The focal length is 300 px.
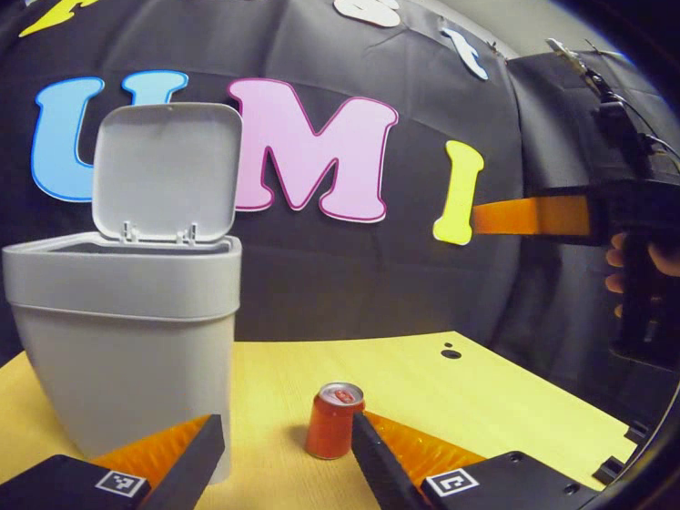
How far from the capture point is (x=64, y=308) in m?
0.127

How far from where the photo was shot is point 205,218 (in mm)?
344

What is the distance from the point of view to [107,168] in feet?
0.892

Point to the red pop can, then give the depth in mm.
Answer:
[333, 420], 289 mm

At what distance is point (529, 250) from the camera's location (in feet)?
2.647

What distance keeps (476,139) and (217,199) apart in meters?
0.706

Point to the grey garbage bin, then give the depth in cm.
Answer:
[124, 353], 15.0 cm

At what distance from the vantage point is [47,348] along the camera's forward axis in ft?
0.411

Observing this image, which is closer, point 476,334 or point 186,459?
point 186,459

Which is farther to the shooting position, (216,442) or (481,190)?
(481,190)

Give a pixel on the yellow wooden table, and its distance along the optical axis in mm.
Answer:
(506, 408), 448 mm

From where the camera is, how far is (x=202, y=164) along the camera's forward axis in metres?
0.324

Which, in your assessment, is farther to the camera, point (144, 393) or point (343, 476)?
point (343, 476)

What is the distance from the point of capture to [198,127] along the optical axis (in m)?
0.307

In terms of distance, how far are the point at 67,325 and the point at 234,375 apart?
0.414 metres

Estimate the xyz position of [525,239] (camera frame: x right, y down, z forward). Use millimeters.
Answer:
(617, -70, 819)

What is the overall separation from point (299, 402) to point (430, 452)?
417mm

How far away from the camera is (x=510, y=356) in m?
0.831

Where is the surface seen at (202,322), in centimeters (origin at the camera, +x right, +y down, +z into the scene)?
(-8.9, 5.0, 17.0)

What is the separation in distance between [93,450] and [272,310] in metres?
0.492
